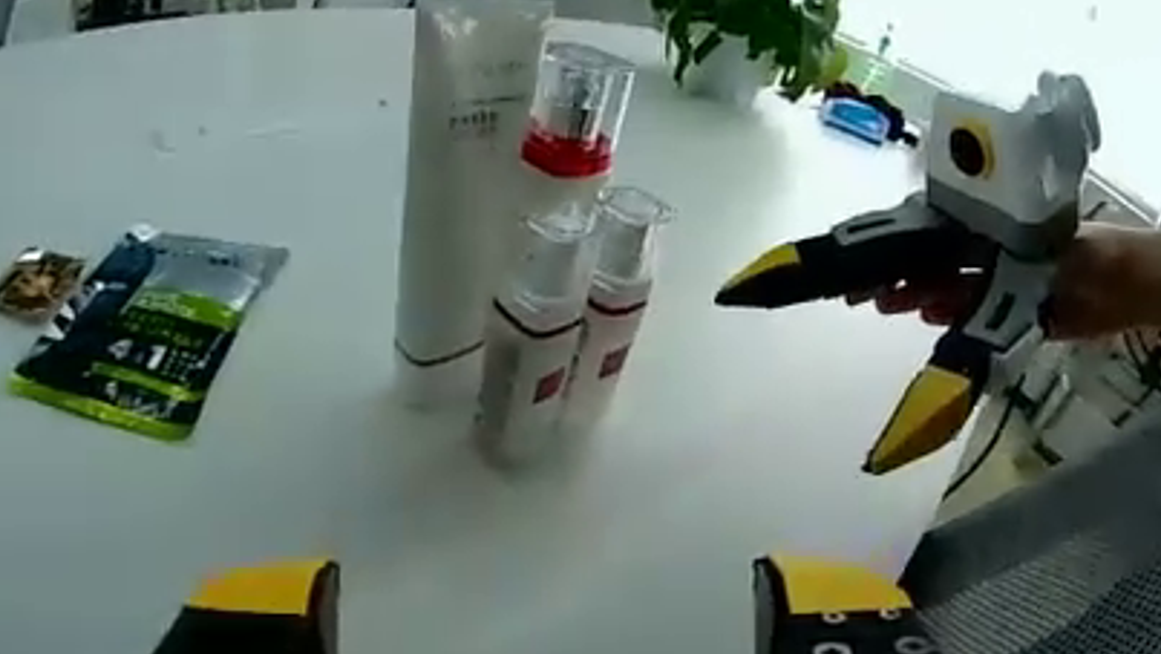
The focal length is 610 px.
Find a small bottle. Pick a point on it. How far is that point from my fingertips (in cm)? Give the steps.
Where the fingertips would meet: at (536, 522), depth ≈ 12.4 cm
Small bottle: at (531, 335), depth ≈ 22.0 cm
Ahead = object depth - fingertip depth = 22.0 - 12.4 = 9.6 cm
Right of the fingertips ≈ -0.3 cm
Down from the fingertips ≈ -3.3 cm
Straight-line distance = √(ahead² + right² + down²) = √(9.6² + (-0.3)² + (-3.3)²) = 10.2 cm
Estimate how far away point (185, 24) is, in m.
0.818
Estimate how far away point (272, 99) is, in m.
0.582
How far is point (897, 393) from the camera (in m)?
0.380
